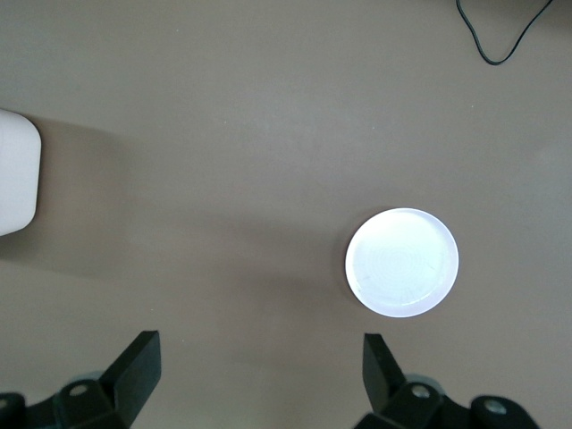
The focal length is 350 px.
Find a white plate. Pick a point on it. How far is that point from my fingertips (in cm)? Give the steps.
Where the fingertips would meet: pixel (265, 341), depth ≈ 16.4 cm
White plate: pixel (402, 258), depth ≈ 58.7 cm
Ahead = object depth − fingertip depth = 58.7 − 16.4 = 42.3 cm
Right of the fingertips ≈ 20.5 cm
Down from the fingertips ≈ 1.3 cm
Distance = √(ahead² + right² + down²) = √(42.3² + 20.5² + 1.3²) = 47.0 cm
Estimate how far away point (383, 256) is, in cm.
58.7
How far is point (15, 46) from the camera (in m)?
0.562
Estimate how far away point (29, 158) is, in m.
0.546
